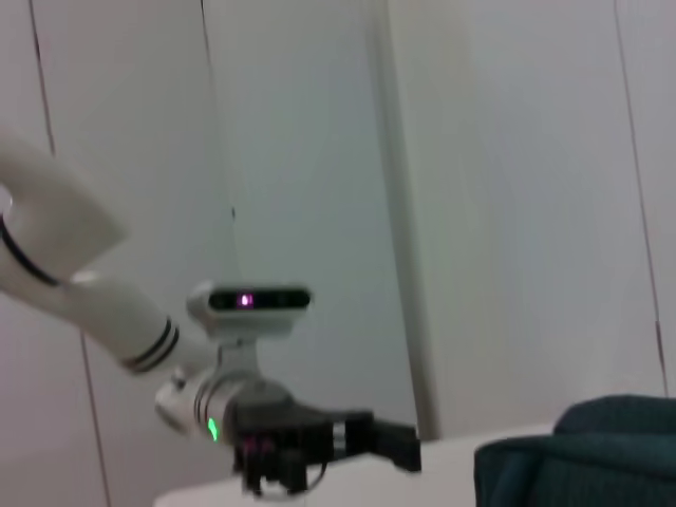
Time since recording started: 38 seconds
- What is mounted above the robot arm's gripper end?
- a camera-like sensor bar
- Hey, which is nearer the camera, the spot at pixel x=436, y=221 or the spot near x=592, y=455? Reply in plain English.
- Between the spot at pixel x=436, y=221 and the spot near x=592, y=455, the one that comes first in depth is the spot near x=592, y=455.
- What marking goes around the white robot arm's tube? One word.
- Bands
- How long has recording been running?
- Recording has been running for 38 seconds.
- How much depth separates the spot at pixel x=566, y=306 from the spot at pixel x=275, y=55? A rough figure will do. Reply in plain English.
- Subtracting the depth of the spot at pixel x=566, y=306 from that of the spot at pixel x=275, y=55 gives 39 cm.
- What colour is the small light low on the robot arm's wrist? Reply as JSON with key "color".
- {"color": "green"}
- Hey, which is nearer the camera, the spot at pixel x=436, y=72 or the spot at pixel x=75, y=463? Reply in plain English.
- The spot at pixel x=436, y=72 and the spot at pixel x=75, y=463 differ in depth, and the closer of them is the spot at pixel x=436, y=72.
